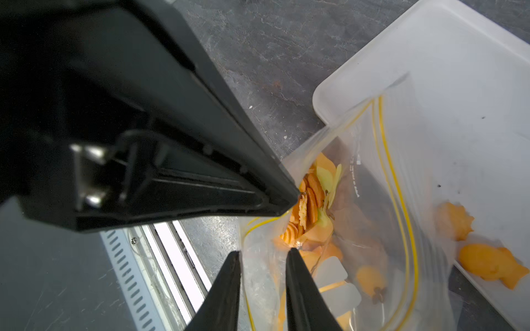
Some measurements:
- Which way should the gripper drift, left or right, to bump into the yellow zip strip located at (402, 202)?
- right
- If the robot grabbed at the view's centre and missed the yellow zip strip located at (402, 202), which way should the next attempt move, right or left?
- right
